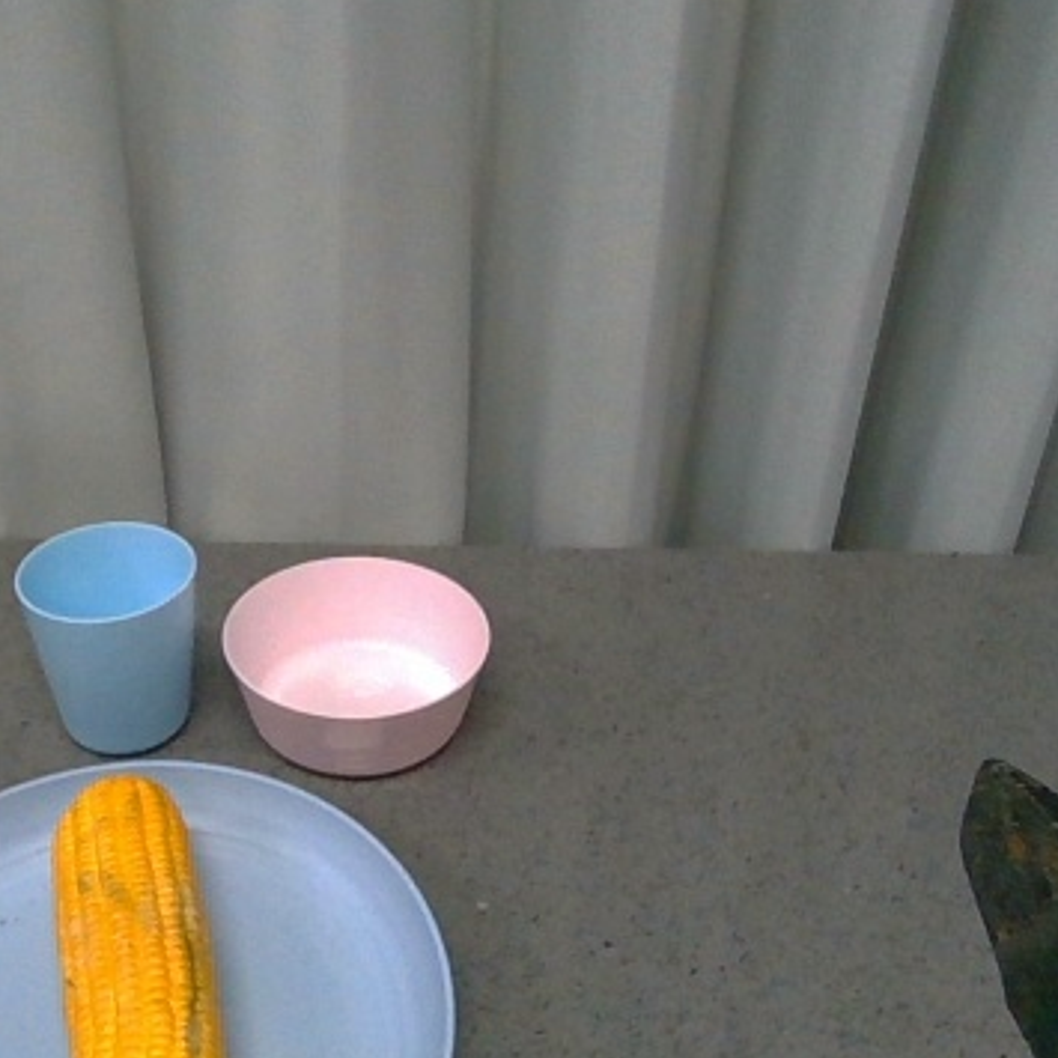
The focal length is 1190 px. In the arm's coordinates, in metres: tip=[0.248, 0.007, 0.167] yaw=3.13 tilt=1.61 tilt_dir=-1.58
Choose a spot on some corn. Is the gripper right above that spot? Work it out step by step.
Corn: at (132, 928)
Spot straight below the gripper: below the image
Gap right in the image ≈ -0.089 m
Gap up in the image ≈ 0.204 m
Image right, in the arm's axes = (cos(yaw), sin(yaw)) = (cos(3.13), sin(3.13)) = (-1.000, 0.012)
Image up, in the arm's axes = (-sin(yaw), cos(yaw)) = (-0.012, -1.000)
Move = gap right × image right + gap up × image up = -0.089 × (-1.000, 0.012) + 0.204 × (-0.012, -1.000) = (0.087, -0.205) m
Target = tip + move = (0.248, 0.007) + (0.087, -0.205) = (0.335, -0.198) m
Distance to move = √(0.087² + (-0.205)²) = 0.223 m
Lined up (within 0.02 m)? 0.223 ≥ 0.02, so no
